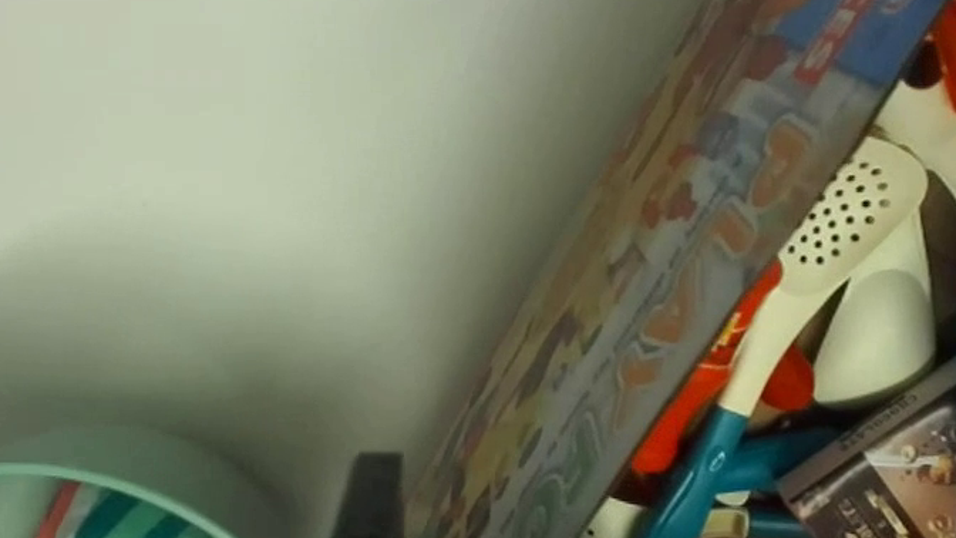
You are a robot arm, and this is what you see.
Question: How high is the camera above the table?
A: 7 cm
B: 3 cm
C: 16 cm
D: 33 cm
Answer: D

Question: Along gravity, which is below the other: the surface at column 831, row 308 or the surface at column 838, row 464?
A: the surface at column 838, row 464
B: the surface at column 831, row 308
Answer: B

